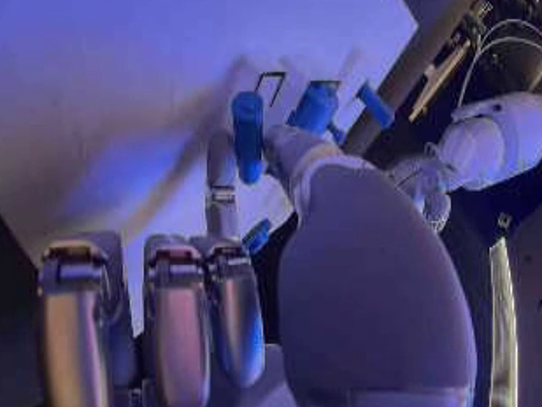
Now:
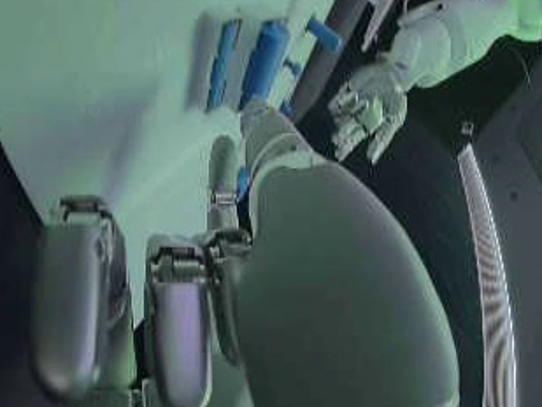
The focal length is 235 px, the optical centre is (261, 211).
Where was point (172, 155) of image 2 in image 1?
[188, 201]
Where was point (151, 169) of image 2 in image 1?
[161, 211]
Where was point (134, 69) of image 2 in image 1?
[146, 109]
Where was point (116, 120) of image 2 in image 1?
[122, 159]
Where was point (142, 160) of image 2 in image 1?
[151, 202]
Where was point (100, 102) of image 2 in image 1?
[103, 139]
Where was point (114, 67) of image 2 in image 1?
[122, 104]
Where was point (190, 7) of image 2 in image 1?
[224, 51]
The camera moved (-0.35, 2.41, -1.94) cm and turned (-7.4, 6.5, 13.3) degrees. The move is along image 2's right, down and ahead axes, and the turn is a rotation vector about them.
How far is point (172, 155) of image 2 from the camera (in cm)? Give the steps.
In image 1: (188, 201)
Lens distortion: too large to triangulate
Depth by eye ≈ 18.0 cm
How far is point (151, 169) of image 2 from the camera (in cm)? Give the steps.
In image 1: (161, 211)
Lens distortion: too large to triangulate
Depth by eye ≈ 16.4 cm
